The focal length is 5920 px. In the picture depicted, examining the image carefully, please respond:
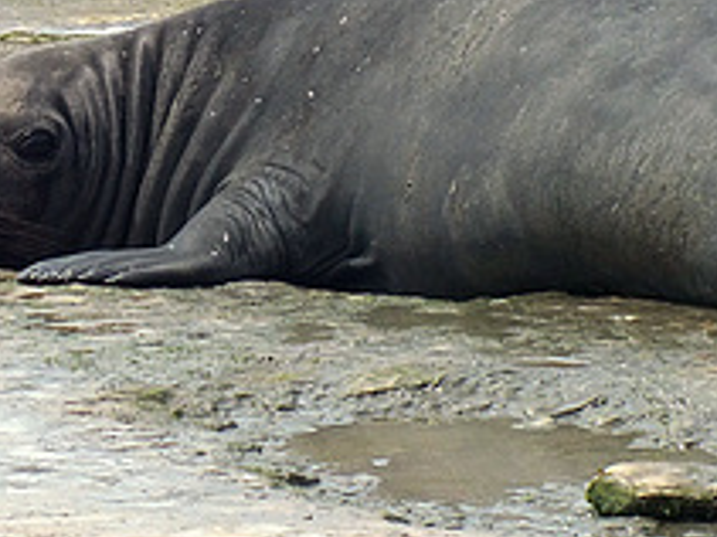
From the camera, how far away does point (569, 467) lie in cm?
815

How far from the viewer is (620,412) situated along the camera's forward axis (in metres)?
8.74

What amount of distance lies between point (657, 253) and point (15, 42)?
304 inches

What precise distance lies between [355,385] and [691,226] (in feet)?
5.24

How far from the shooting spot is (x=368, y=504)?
7.78 metres

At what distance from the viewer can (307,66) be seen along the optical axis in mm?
12455

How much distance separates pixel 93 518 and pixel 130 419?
1347mm

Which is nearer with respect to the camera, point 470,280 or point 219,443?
point 219,443

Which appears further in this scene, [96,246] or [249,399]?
[96,246]

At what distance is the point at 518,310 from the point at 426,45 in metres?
1.31

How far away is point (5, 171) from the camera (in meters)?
13.0

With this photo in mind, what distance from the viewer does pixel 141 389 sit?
9.22m

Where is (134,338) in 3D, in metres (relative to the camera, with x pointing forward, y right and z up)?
(10.13, -0.38, -0.12)

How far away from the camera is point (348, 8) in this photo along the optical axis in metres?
12.5

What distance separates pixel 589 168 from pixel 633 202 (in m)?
0.20

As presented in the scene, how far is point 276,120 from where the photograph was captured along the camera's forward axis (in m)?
12.5

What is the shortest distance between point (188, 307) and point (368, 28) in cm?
152

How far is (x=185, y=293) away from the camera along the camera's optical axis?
37.2 feet

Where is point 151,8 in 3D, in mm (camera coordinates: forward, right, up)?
(19090, -668, 839)

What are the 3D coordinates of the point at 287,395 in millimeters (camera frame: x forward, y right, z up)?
(9084, -109, -195)
